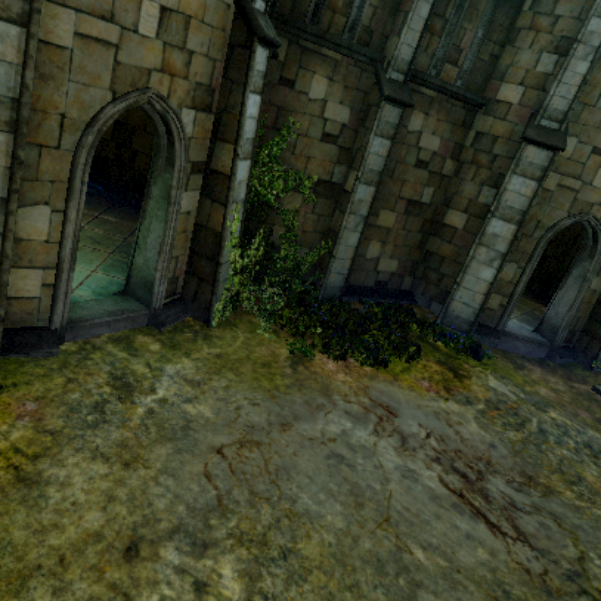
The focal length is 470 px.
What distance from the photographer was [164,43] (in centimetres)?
638

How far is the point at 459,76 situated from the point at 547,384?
8235mm

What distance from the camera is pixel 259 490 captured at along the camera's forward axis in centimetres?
605

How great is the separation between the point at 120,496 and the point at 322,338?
18.2 feet

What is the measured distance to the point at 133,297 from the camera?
8.70m

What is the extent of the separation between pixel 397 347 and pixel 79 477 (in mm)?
7075

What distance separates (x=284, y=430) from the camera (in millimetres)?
7209

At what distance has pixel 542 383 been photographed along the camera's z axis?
12.7m

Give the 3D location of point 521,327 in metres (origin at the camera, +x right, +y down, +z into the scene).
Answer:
(7.05, 0.76, 15.87)

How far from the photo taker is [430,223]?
13645mm

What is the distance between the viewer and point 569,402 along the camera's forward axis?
477 inches

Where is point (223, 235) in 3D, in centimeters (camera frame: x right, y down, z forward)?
(-144, -122, 856)

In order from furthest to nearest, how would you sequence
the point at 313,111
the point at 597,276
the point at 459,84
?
the point at 597,276 > the point at 459,84 > the point at 313,111

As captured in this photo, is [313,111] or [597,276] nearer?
[313,111]

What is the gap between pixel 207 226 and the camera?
8693mm

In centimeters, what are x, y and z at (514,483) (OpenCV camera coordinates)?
(335, 284, 804)

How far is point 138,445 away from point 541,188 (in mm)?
11150

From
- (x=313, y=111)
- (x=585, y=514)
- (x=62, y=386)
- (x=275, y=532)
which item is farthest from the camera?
(x=313, y=111)

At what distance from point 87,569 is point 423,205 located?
11.4 metres

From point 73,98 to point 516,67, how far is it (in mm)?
11143

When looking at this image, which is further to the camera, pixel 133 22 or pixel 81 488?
pixel 133 22

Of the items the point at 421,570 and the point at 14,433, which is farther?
the point at 421,570

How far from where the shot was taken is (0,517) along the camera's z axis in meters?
4.61
